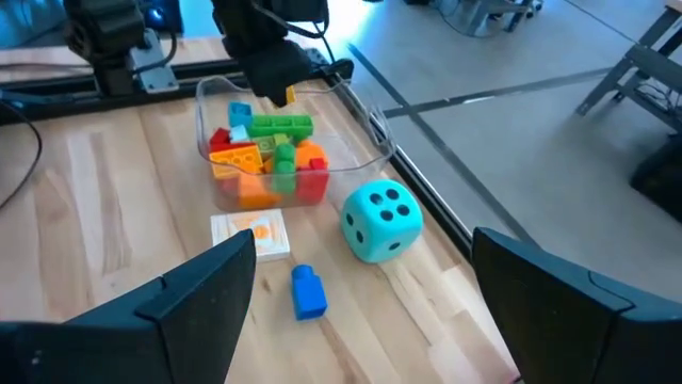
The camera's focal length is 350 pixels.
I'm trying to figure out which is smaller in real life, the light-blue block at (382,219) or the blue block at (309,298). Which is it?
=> The blue block
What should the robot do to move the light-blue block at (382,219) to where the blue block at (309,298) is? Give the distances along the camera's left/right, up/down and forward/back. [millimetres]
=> 85 millimeters left, 86 millimeters down and 31 millimeters back
